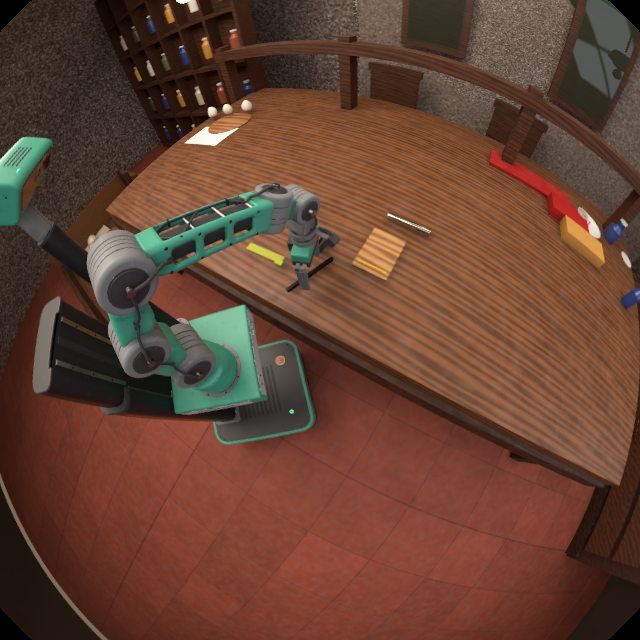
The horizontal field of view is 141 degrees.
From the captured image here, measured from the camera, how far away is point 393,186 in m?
0.923

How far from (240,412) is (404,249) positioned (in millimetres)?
1031

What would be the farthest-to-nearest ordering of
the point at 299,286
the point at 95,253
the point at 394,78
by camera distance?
the point at 394,78
the point at 299,286
the point at 95,253

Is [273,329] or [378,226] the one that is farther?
[273,329]

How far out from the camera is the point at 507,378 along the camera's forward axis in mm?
624

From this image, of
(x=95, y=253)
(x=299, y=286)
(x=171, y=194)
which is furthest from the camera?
(x=171, y=194)

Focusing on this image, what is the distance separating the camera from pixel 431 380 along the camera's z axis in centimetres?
64.9

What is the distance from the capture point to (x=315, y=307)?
0.753 meters

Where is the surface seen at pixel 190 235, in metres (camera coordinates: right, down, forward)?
(-0.187, -0.122, 0.330)

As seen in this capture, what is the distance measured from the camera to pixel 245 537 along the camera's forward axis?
3.702 feet

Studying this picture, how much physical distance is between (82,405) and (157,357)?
7.109 ft

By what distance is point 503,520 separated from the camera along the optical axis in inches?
39.55

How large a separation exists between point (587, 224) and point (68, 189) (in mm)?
5049

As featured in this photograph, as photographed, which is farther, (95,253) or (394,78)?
(394,78)

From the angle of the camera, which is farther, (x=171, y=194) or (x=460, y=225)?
(x=171, y=194)

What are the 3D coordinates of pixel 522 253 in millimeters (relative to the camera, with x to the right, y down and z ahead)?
(790, -259, 774)

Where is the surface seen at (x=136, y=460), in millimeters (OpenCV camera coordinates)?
(-1295, 991, 1320)

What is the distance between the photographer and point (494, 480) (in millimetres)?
1127

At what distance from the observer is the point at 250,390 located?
0.680m

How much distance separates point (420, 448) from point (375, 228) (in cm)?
118.9

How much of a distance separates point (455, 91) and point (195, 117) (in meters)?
2.686

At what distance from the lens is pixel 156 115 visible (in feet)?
7.231

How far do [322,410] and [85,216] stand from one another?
3132 millimetres
